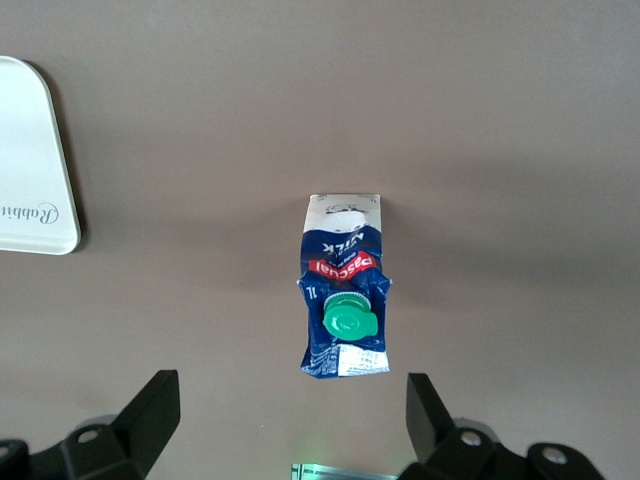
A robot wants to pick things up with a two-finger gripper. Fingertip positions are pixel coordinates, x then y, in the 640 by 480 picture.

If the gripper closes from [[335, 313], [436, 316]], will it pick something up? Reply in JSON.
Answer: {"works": false, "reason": "finger_hits_object"}

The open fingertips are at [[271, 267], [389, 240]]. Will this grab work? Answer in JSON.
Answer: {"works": false, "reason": "slips"}

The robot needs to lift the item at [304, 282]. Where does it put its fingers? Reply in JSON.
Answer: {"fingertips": [[297, 311], [402, 298]]}

